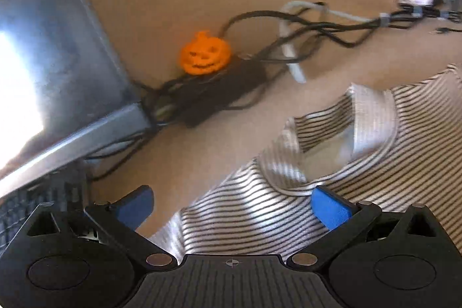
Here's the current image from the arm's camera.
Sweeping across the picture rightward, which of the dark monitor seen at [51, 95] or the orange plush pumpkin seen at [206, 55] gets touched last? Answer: the orange plush pumpkin
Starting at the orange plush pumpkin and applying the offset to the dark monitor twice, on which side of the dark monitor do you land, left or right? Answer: left
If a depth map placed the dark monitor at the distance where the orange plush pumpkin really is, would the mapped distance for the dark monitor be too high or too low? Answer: too high
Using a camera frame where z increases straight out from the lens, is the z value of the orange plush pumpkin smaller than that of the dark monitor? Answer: no
